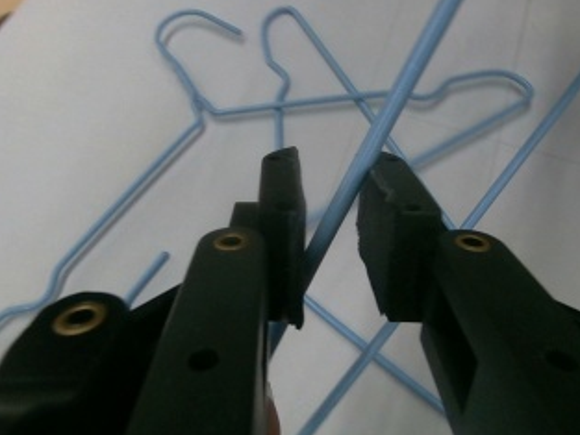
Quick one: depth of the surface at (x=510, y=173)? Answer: 10 inches.
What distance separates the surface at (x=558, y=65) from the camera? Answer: 11 inches.
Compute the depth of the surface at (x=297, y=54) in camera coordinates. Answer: 12 inches.
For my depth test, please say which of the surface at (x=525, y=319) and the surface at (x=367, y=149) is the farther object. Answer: The surface at (x=367, y=149).
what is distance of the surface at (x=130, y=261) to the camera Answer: 10 inches.
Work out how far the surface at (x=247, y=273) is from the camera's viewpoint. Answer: 3 inches.
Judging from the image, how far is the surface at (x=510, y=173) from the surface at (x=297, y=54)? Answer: 7 inches.
